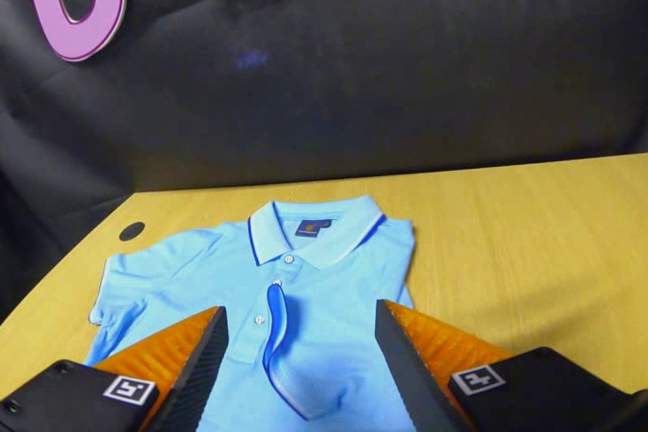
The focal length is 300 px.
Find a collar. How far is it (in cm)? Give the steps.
Pixel: (359, 214)
Endpoints: (249, 238), (371, 230)
Span in pixels = √((371 − 249)² + (238 − 230)²) = 122 px
True span ≈ 14.9 cm
Depth = focal length × true span / span in pixels = 300 × 14.9 / 122 = 36.6 cm
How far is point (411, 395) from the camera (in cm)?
7.7
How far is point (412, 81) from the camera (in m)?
0.322
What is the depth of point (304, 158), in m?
0.425
